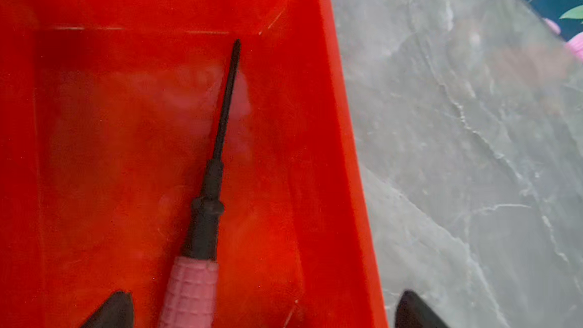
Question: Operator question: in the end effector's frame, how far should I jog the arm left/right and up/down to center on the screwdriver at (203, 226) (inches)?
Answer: It's 1.1 in left and 0.8 in down.

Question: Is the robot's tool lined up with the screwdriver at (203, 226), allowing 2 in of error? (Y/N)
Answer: Y

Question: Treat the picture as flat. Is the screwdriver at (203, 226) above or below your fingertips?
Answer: In the picture, the screwdriver at (203, 226) is above the fingertips.

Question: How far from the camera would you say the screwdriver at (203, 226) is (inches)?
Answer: Its depth is about 6.0 in.

